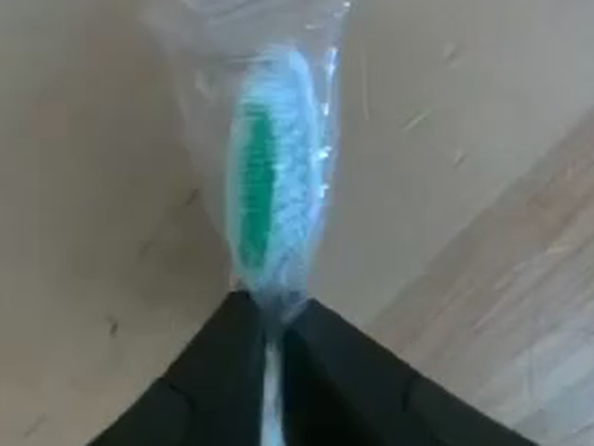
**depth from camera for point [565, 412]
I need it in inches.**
around 5.4 in

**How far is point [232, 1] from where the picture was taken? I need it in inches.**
around 3.8 in

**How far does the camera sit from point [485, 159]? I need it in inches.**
around 4.5 in

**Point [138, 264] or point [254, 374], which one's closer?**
point [254, 374]

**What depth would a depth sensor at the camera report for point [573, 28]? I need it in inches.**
around 4.3 in

